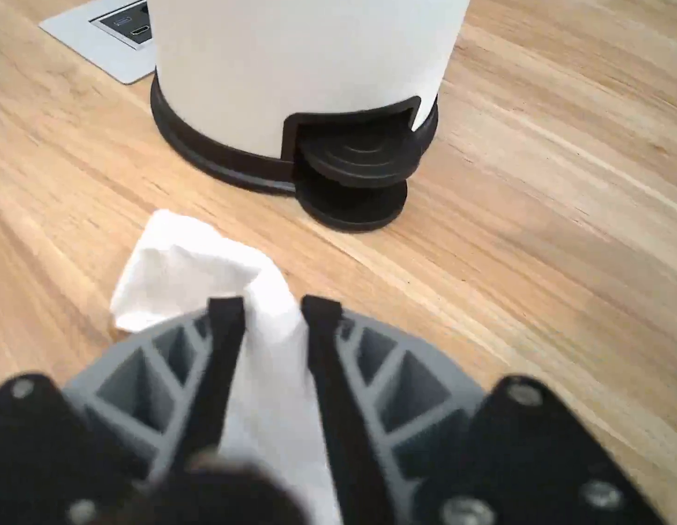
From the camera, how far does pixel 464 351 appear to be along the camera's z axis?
0.201m

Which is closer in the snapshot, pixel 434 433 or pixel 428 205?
pixel 434 433

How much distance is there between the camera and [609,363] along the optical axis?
0.208 metres

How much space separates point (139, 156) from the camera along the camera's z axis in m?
0.229

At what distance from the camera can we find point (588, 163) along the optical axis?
0.284 meters

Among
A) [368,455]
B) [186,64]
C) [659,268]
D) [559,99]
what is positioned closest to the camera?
[368,455]

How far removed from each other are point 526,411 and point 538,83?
31.9 centimetres

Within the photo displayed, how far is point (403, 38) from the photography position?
17.7cm

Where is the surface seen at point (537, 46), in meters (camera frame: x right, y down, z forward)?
(0.173, -0.178, 0.365)

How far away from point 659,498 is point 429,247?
5.70 inches

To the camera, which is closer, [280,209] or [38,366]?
[38,366]

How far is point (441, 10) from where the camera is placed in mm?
178

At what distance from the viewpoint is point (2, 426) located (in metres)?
0.065

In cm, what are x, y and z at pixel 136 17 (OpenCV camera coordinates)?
(-15.5, -18.8, 30.6)

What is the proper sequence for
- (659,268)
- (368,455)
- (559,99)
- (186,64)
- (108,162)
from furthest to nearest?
(559,99), (659,268), (108,162), (186,64), (368,455)

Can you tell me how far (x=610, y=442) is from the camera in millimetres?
187

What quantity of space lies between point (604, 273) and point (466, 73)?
172 mm

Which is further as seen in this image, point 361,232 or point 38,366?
point 361,232

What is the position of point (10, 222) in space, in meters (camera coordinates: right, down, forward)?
(-0.157, -0.015, 0.194)

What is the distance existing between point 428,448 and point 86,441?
0.180 feet

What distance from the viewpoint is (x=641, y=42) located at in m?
0.410

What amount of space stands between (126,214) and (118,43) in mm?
162

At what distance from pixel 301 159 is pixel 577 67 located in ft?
0.909
